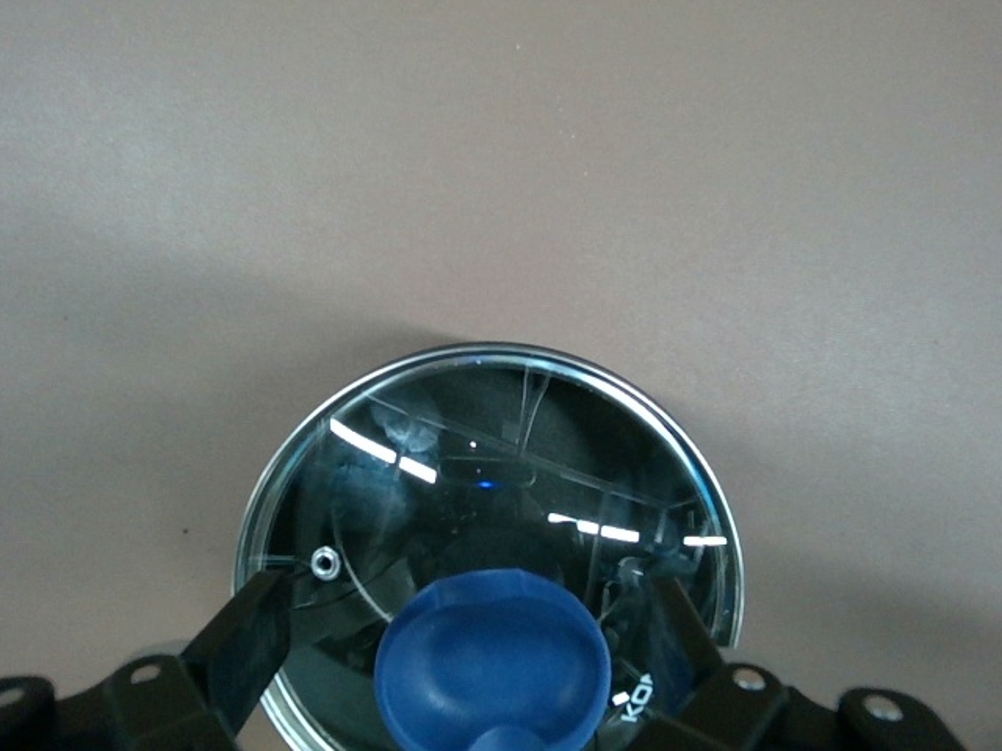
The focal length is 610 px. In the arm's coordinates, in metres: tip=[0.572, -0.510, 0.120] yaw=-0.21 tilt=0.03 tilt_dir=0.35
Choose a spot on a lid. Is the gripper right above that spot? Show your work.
Lid: pixel (467, 457)
Where the gripper would land: (467, 611)
Offset right in the image ~ -0.003 m
Offset up in the image ~ 0.027 m
Image right, in the arm's axes = (cos(yaw), sin(yaw)) = (cos(-0.21), sin(-0.21)) = (0.978, -0.208)
Image up, in the arm's axes = (-sin(yaw), cos(yaw)) = (0.208, 0.978)
Move = offset right * image right + offset up * image up = -0.003 * (0.978, -0.208) + 0.027 * (0.208, 0.978) = (0.003, 0.027) m
Target = tip + move = (0.572, -0.510) + (0.003, 0.027) = (0.575, -0.483) m
Distance to move = sqrt(0.003**2 + 0.027**2) = 0.027 m
Lined up (within 0.02 m)? 0.027 >= 0.02, so no
